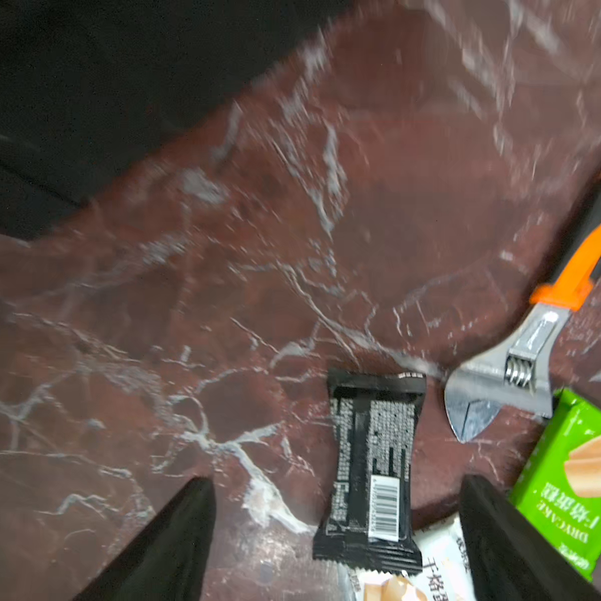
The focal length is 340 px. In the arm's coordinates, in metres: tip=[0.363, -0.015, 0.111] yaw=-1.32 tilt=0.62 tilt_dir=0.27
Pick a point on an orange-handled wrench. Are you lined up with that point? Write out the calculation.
Orange-handled wrench: at (585, 261)
Where the gripper would land if lowered straight down: (338, 425)
Offset right in the image ≈ 0.135 m
Offset up in the image ≈ 0.080 m
Image right, in the arm's axes = (cos(yaw), sin(yaw)) = (cos(-1.32), sin(-1.32)) = (0.248, -0.969)
Image up, in the arm's axes = (-sin(yaw), cos(yaw)) = (0.969, 0.248)
Move = offset right × image right + offset up × image up = 0.135 × (0.248, -0.969) + 0.080 × (0.969, 0.248) = (0.111, -0.111) m
Target = tip + move = (0.363, -0.015) + (0.111, -0.111) = (0.474, -0.126) m
Distance to move = √(0.111² + (-0.111)²) = 0.157 m
Lined up (within 0.02 m)? 0.157 ≥ 0.02, so no
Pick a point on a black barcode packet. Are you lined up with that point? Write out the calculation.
Black barcode packet: at (367, 469)
Where the gripper would land if lowered straight down: (338, 425)
Offset right in the image ≈ 0.014 m
Offset up in the image ≈ -0.020 m
Image right, in the arm's axes = (cos(yaw), sin(yaw)) = (cos(-1.32), sin(-1.32)) = (0.248, -0.969)
Image up, in the arm's axes = (-sin(yaw), cos(yaw)) = (0.969, 0.248)
Move = offset right × image right + offset up × image up = 0.014 × (0.248, -0.969) + (-0.020) × (0.969, 0.248) = (-0.016, -0.019) m
Target = tip + move = (0.363, -0.015) + (-0.016, -0.019) = (0.347, -0.034) m
Distance to move = √((-0.016)² + (-0.019)²) = 0.025 m
Lined up (within 0.02 m)? 0.025 ≥ 0.02, so no
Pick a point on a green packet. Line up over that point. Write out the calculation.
Green packet: at (580, 484)
Where the gripper would land if lowered straight down: (338, 425)
Offset right in the image ≈ 0.122 m
Offset up in the image ≈ -0.027 m
Image right, in the arm's axes = (cos(yaw), sin(yaw)) = (cos(-1.32), sin(-1.32)) = (0.248, -0.969)
Image up, in the arm's axes = (-sin(yaw), cos(yaw)) = (0.969, 0.248)
Move = offset right × image right + offset up × image up = 0.122 × (0.248, -0.969) + (-0.027) × (0.969, 0.248) = (0.004, -0.125) m
Target = tip + move = (0.363, -0.015) + (0.004, -0.125) = (0.367, -0.140) m
Distance to move = √(0.004² + (-0.125)²) = 0.125 m
Already lined up (within 0.02 m)? 0.125 ≥ 0.02, so no
